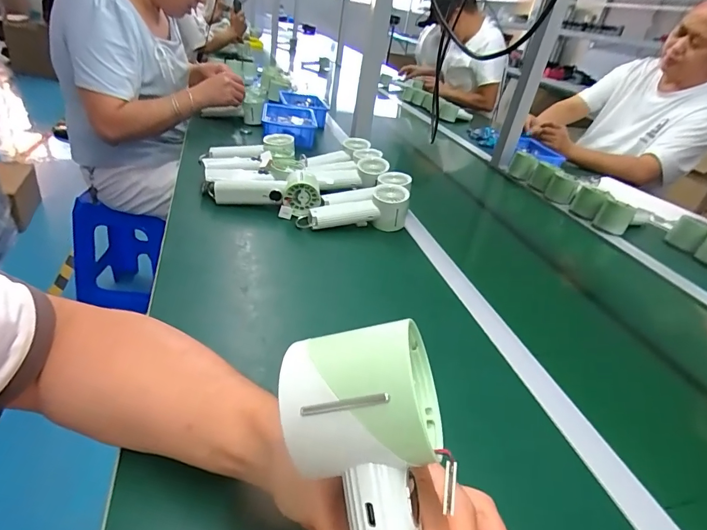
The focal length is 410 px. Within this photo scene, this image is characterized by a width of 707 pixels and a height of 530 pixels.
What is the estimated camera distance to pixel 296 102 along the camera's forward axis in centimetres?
137.2

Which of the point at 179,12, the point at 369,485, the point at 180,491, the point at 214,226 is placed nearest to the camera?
the point at 369,485

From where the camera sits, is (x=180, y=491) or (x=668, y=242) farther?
(x=668, y=242)

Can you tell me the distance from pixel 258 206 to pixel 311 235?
4.47 inches

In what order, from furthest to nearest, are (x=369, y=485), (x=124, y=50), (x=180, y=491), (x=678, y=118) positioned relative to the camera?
(x=678, y=118), (x=124, y=50), (x=180, y=491), (x=369, y=485)

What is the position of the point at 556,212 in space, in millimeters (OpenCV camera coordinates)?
(512, -134, 1028)

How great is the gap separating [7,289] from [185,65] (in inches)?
40.89

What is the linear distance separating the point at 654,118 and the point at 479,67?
0.814 m

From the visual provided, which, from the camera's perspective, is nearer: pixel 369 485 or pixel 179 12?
pixel 369 485

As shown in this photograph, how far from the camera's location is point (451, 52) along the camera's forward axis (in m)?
2.067

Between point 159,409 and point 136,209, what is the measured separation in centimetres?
102.8

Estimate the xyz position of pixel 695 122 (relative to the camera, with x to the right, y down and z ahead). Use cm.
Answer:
(108.7, -45.3, 129.4)

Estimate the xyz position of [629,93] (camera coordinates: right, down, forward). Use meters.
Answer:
(1.004, -0.626, 1.481)

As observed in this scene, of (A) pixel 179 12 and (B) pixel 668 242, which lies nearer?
(B) pixel 668 242

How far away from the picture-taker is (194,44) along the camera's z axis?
81.44 inches

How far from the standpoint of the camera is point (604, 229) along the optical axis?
91.2 centimetres

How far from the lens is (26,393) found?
316 mm

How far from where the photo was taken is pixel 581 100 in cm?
156.7

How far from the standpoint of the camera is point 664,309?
0.976 metres

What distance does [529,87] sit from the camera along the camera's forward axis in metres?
1.005

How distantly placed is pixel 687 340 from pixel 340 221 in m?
0.931

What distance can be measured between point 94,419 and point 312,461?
0.714ft

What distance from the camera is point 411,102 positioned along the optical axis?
6.349 ft
